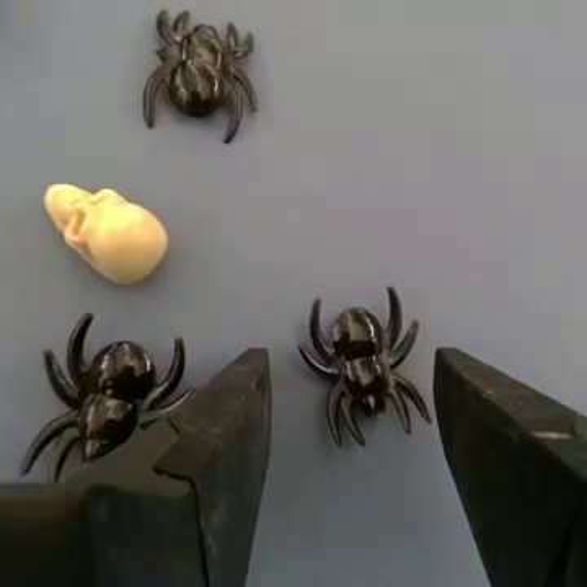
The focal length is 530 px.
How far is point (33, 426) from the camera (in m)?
0.095
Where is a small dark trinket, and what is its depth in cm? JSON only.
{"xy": [204, 79], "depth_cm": 11.5}
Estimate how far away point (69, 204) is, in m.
0.096
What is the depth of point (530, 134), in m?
0.139
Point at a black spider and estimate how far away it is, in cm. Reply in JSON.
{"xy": [356, 364], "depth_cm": 10.9}
